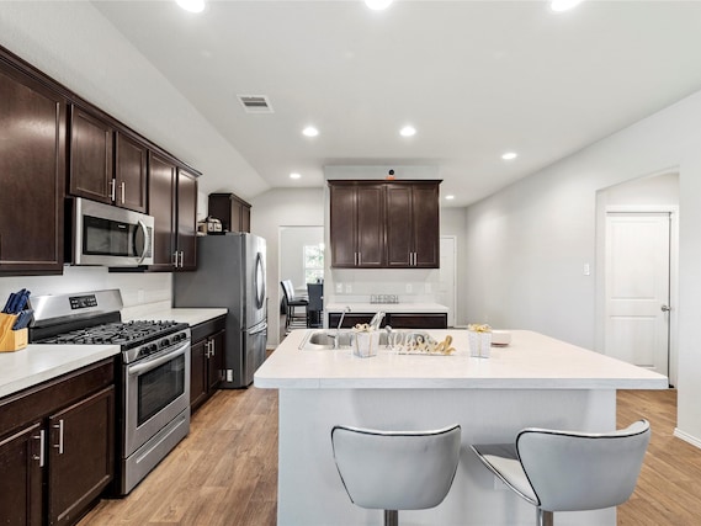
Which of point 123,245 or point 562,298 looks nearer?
point 123,245

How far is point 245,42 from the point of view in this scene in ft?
7.63

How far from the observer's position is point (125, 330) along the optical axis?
267 cm

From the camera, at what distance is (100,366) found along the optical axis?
2.11 m

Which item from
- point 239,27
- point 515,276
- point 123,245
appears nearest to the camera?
point 239,27

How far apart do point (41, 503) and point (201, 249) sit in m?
2.91

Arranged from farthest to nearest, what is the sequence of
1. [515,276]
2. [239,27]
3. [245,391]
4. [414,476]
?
[515,276]
[245,391]
[239,27]
[414,476]

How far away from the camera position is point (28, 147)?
1951mm

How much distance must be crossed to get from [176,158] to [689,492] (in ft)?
15.0

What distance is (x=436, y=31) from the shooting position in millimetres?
2230

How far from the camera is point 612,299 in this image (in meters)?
4.63

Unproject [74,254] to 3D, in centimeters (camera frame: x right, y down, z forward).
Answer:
(-157, -5, 225)

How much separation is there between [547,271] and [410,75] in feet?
11.3

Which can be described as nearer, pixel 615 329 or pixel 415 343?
pixel 415 343

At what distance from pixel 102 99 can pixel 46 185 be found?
0.82m

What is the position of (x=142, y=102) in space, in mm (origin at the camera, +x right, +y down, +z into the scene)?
(-1476, -1135, 2818)

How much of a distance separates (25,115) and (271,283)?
15.0ft

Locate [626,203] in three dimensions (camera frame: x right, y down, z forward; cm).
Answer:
(315, -67, 461)

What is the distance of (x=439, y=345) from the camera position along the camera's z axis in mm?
2153

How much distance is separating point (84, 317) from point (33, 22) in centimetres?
179

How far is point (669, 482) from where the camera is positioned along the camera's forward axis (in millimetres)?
2526

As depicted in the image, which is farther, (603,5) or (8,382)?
(603,5)

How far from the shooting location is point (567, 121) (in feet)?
11.7
